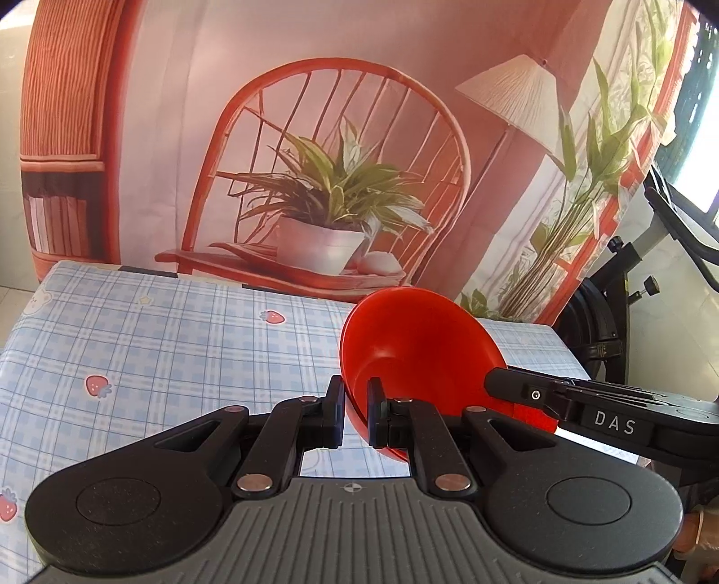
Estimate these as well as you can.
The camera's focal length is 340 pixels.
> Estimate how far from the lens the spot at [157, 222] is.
Close to 42.1cm.
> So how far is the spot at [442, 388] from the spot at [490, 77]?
I'd say 43.5cm.
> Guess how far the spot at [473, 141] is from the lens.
I'd say 44.2cm.
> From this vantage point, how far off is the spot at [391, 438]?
That's 10.0cm.
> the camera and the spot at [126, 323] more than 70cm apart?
no
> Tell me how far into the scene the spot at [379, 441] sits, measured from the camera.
It's 10.3cm away.
